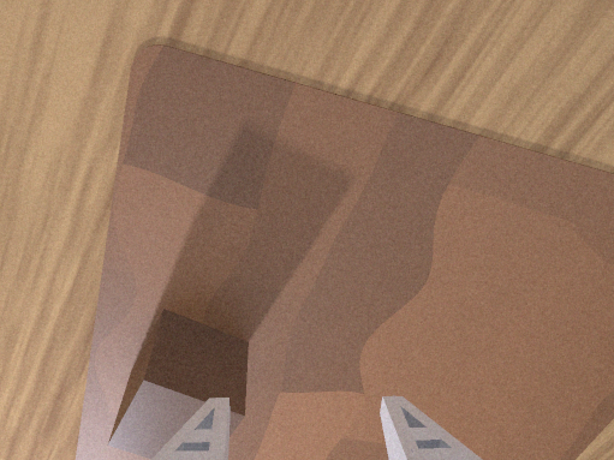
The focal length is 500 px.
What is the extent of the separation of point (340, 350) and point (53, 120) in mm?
135

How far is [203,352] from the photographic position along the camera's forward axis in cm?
18.1

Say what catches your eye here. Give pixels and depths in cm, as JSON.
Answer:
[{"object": "cube", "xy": [179, 382], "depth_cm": 16.4}]

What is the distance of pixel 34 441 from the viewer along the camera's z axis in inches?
8.77

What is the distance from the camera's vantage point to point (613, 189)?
176 mm

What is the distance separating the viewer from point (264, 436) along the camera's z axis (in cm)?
22.8

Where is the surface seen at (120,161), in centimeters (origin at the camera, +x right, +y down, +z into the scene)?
(-6.0, -2.2, 15.8)

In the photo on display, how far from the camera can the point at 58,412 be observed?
21.4 centimetres

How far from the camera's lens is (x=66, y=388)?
0.21 metres

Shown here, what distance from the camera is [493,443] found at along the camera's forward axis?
9.38 inches

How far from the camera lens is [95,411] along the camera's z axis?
0.701ft

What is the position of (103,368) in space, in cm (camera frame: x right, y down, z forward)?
(-8.4, 5.7, 20.1)
